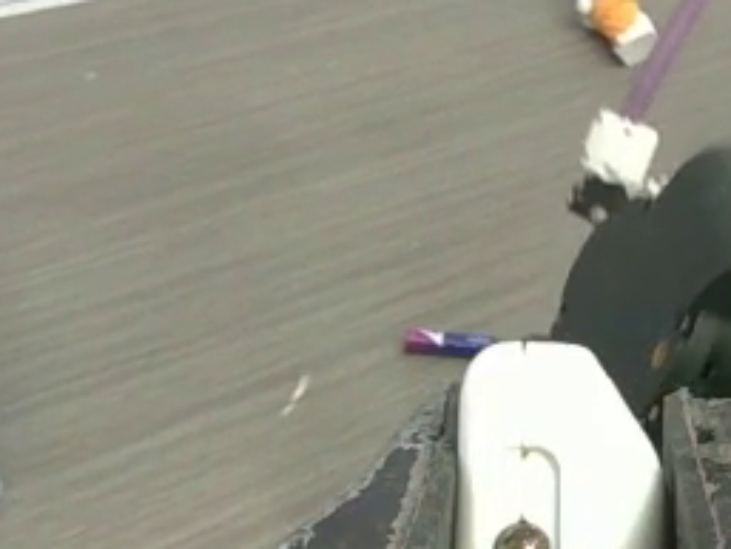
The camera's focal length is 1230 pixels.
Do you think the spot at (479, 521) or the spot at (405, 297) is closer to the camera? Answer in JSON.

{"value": "spot at (479, 521)"}

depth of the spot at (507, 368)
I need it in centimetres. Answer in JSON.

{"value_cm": 11.9}

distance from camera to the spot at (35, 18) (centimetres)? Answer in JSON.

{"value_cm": 75.5}

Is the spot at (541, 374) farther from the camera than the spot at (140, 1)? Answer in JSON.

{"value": false}

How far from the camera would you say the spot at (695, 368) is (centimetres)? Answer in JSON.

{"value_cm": 23.2}

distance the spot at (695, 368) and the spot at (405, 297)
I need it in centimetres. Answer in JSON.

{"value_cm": 37.7}

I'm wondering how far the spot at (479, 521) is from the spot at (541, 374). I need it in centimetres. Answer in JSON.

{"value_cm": 1.6}

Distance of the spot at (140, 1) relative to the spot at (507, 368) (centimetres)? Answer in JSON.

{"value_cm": 69.1}

